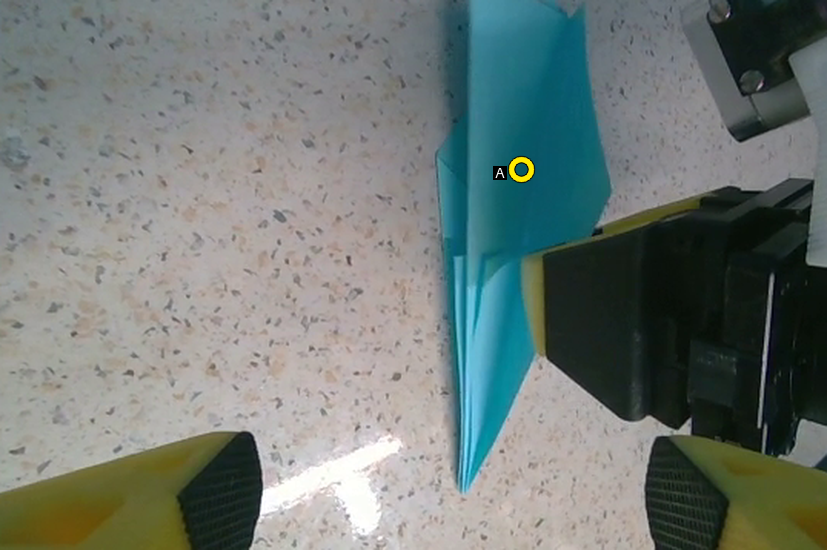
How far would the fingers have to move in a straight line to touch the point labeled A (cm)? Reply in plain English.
17.9 centimeters.
